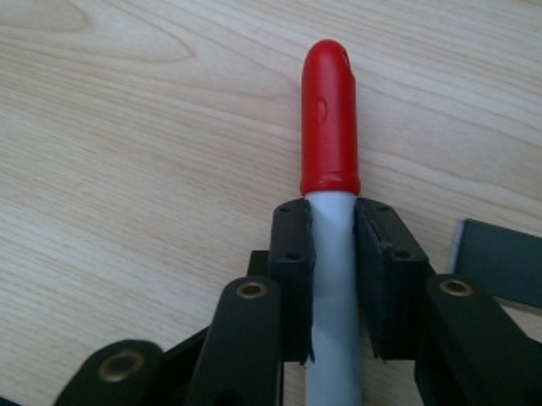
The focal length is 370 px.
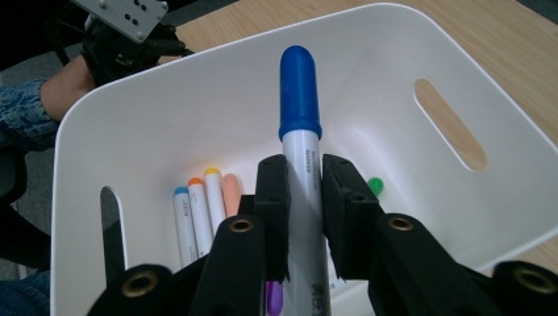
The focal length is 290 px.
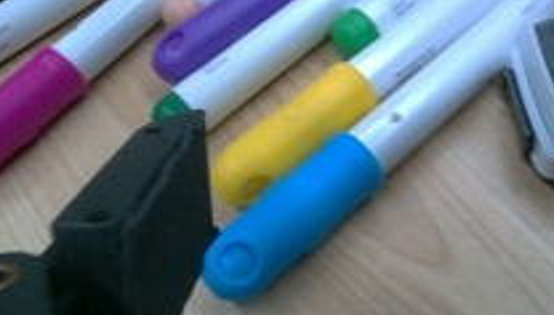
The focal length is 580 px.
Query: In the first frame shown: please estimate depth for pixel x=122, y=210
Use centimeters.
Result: 11.9 centimetres
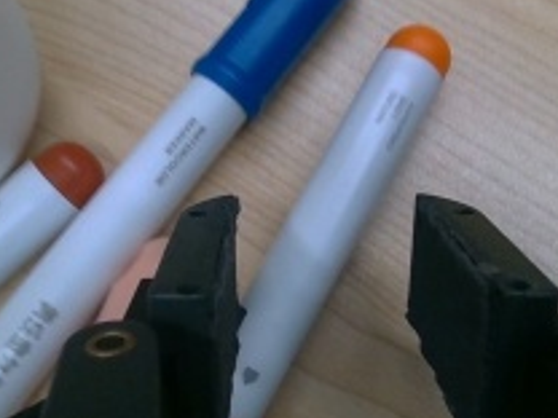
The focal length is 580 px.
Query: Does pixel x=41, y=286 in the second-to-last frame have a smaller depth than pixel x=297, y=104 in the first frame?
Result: yes
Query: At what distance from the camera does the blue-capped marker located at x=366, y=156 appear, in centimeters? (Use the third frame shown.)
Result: 13.7 centimetres
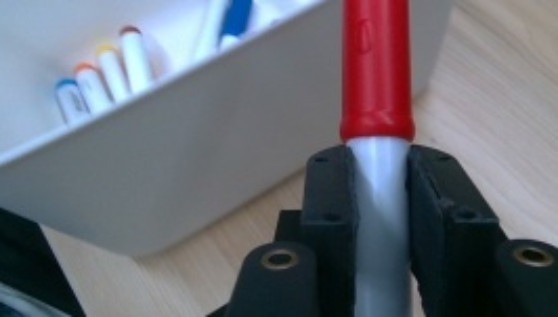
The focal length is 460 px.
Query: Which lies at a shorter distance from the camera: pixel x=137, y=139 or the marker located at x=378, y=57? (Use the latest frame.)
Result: the marker located at x=378, y=57
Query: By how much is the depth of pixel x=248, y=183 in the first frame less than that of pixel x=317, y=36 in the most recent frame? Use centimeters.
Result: 6.1 centimetres
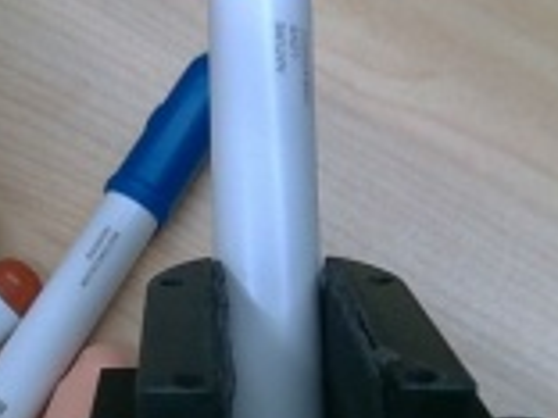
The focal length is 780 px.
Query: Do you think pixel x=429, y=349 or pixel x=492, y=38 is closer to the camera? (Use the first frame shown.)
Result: pixel x=429, y=349
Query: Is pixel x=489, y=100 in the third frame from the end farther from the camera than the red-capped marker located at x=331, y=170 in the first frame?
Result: yes
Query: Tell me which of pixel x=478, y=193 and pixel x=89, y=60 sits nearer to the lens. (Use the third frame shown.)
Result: pixel x=478, y=193
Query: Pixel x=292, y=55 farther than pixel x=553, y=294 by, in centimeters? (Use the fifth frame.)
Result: 12.2 centimetres
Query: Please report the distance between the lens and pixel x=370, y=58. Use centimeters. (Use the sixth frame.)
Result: 21.2 centimetres
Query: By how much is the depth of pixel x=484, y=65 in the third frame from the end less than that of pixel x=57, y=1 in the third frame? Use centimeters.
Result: 5.8 centimetres
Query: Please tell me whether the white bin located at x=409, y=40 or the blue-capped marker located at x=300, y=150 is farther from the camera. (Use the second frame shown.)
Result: the white bin
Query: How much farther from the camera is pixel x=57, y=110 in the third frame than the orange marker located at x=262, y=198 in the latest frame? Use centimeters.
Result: 6.3 centimetres
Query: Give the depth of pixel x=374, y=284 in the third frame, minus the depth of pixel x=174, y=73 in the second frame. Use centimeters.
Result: -6.5 centimetres
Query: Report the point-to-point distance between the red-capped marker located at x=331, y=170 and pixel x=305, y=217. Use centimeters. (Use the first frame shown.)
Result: 1.3 centimetres
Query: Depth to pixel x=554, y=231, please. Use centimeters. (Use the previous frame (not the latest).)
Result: 25.2 centimetres
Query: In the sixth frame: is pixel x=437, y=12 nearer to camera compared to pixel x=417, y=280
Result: no
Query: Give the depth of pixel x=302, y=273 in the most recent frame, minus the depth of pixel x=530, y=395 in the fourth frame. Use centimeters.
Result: 3.3 centimetres
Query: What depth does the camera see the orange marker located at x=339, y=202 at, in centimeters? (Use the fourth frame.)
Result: 11.4 centimetres
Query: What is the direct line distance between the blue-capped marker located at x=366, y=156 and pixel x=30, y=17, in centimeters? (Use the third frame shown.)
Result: 11.8 centimetres
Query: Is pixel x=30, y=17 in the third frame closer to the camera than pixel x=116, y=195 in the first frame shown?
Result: no
